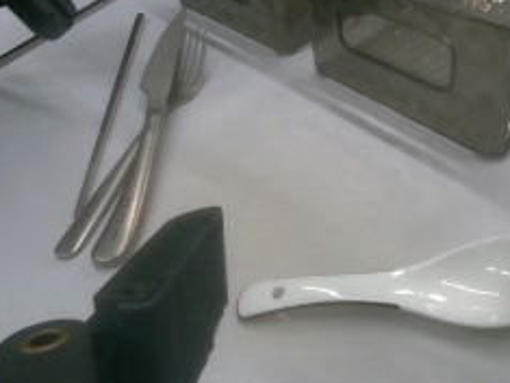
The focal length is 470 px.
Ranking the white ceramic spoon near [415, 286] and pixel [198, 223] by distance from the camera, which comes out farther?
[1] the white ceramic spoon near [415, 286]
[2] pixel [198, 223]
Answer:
[1] the white ceramic spoon near [415, 286]
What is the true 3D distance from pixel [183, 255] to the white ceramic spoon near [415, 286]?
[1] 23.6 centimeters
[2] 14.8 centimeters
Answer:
[2] 14.8 centimeters
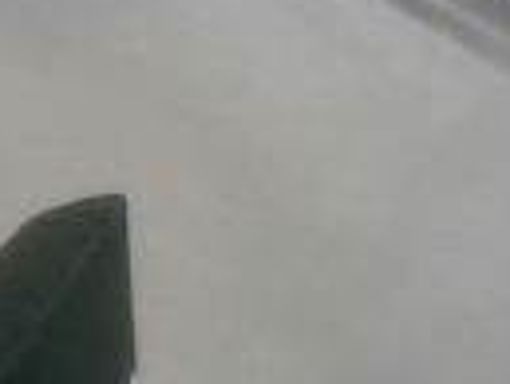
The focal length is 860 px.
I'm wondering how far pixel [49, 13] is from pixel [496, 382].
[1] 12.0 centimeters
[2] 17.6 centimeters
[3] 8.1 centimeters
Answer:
[2] 17.6 centimeters
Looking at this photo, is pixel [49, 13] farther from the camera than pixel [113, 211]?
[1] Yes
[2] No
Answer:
[1] Yes
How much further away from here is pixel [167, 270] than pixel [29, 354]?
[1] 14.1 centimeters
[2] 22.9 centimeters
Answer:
[1] 14.1 centimeters
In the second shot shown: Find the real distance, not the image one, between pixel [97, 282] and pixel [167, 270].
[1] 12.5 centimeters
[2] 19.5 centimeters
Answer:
[1] 12.5 centimeters
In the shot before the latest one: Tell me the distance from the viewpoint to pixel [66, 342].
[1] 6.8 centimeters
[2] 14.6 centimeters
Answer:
[1] 6.8 centimeters
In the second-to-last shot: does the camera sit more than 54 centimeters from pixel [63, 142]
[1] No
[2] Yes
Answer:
[1] No
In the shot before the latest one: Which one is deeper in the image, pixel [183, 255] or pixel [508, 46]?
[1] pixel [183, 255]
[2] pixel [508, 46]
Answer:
[2] pixel [508, 46]
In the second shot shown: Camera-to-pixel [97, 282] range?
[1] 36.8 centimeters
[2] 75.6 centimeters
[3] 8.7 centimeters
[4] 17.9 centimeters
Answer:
[3] 8.7 centimeters
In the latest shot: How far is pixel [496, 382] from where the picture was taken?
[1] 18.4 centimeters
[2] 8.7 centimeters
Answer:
[1] 18.4 centimeters
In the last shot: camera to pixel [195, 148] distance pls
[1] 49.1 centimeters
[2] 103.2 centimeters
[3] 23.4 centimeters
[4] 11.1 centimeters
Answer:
[3] 23.4 centimeters
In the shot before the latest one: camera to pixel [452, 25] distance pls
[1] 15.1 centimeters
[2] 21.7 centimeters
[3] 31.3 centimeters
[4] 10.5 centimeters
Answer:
[2] 21.7 centimeters
